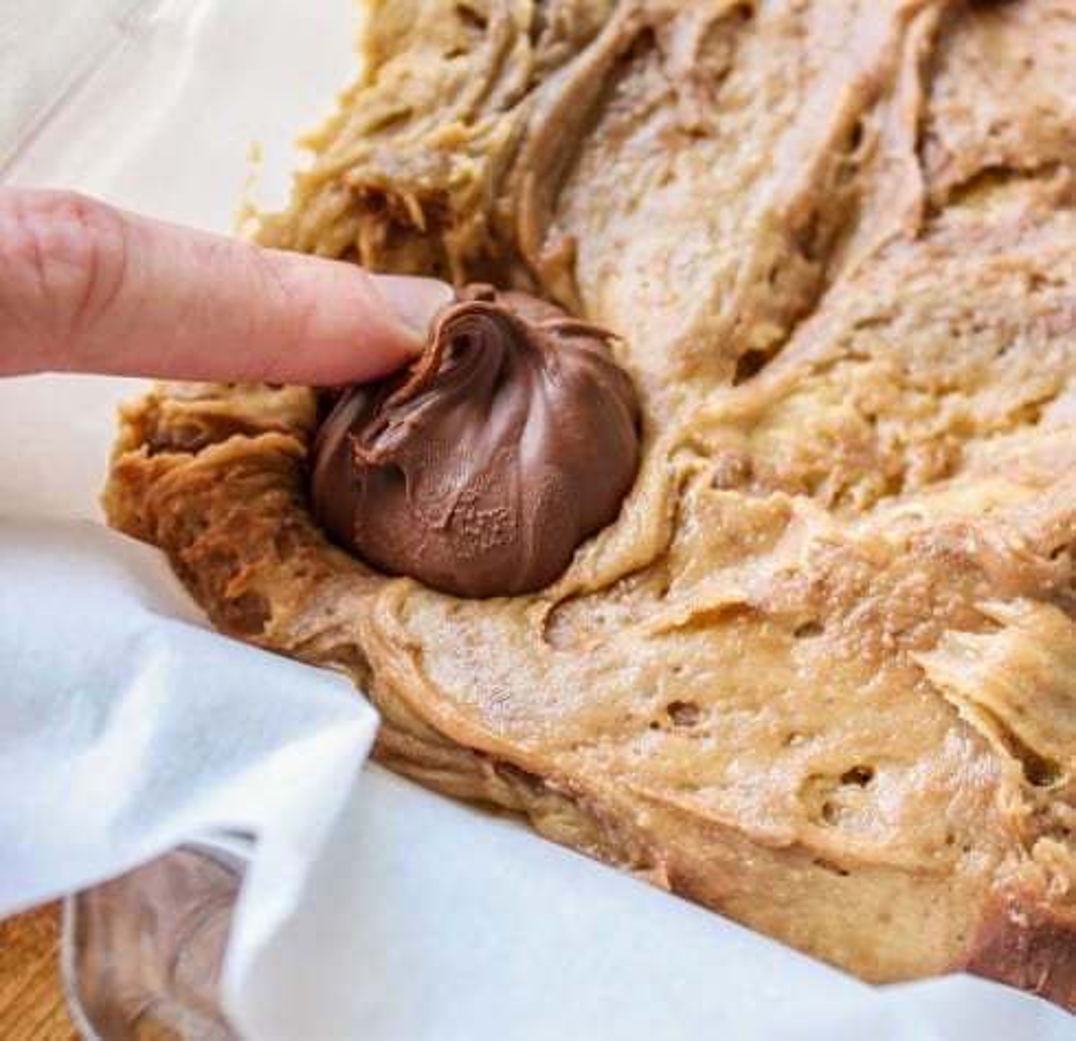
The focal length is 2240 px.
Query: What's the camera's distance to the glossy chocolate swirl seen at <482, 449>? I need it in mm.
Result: 224 mm
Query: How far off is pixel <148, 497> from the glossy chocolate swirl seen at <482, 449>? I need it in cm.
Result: 3.6 cm
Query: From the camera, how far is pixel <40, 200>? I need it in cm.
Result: 20.8 cm
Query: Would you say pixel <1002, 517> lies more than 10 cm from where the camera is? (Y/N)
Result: Y
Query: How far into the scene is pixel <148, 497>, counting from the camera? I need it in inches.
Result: 9.1 in
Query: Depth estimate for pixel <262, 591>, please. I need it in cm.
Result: 22.7 cm
